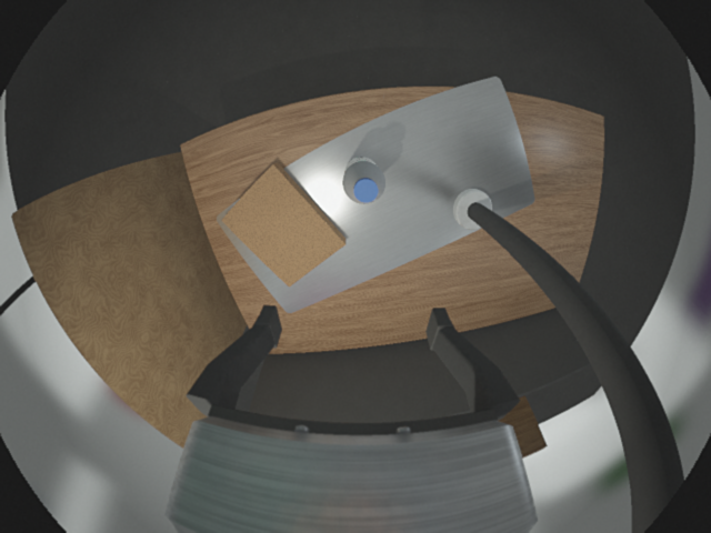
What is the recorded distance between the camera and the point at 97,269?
27.7 centimetres

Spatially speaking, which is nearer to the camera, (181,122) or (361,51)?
(361,51)

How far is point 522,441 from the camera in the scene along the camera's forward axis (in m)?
1.48

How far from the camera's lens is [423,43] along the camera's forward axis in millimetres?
724

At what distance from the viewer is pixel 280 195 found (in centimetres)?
44.0

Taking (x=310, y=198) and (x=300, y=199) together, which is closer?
(x=300, y=199)

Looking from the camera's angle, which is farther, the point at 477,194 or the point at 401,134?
the point at 477,194

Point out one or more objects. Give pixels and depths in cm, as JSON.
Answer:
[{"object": "box", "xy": [283, 225], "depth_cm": 47.0}, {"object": "bottle", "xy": [363, 185], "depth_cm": 28.7}]

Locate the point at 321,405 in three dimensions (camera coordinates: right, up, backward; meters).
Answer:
(-0.088, -0.364, -0.562)

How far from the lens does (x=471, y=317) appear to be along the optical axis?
64.1 centimetres

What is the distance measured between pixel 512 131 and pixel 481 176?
13.2 centimetres

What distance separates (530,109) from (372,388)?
2.585 feet

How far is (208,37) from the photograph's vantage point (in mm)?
640

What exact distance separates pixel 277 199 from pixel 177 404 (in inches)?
21.57

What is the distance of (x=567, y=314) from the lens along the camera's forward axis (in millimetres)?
176

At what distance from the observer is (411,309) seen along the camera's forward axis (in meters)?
0.62

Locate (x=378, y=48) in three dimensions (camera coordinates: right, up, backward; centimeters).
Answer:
(9.7, 93.2, -74.6)

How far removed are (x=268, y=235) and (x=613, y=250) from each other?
246.3 cm
